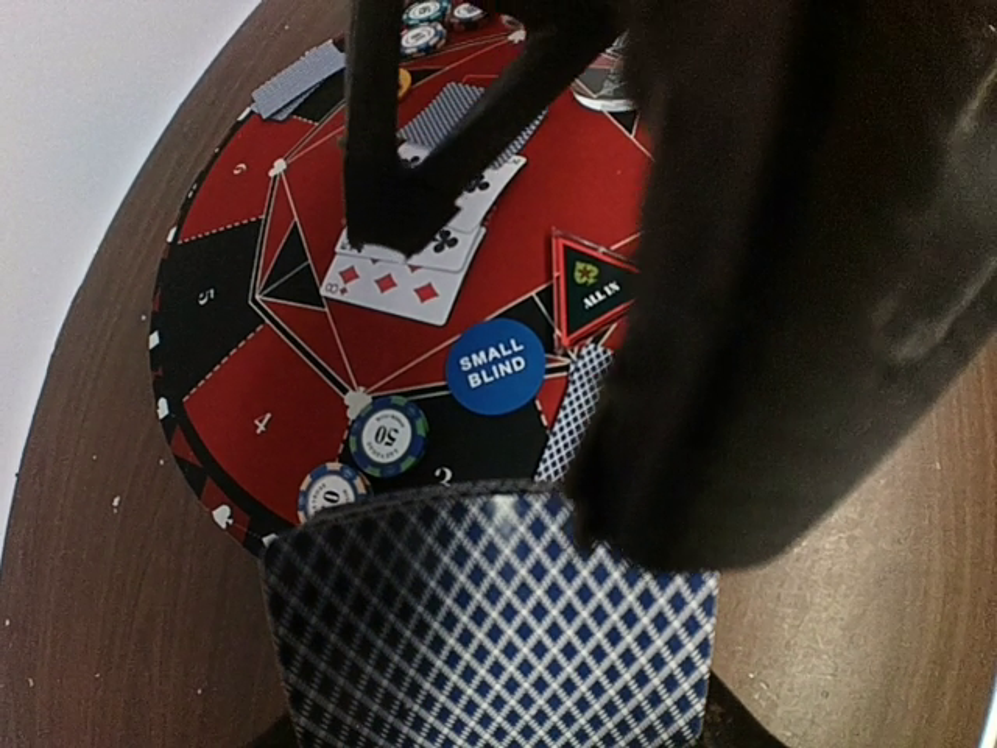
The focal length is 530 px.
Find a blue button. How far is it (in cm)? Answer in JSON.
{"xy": [496, 365], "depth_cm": 24.8}
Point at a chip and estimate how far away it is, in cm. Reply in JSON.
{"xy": [390, 432], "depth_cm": 24.5}
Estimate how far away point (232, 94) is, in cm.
40.0
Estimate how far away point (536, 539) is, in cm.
6.2
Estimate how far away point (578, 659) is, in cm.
6.1
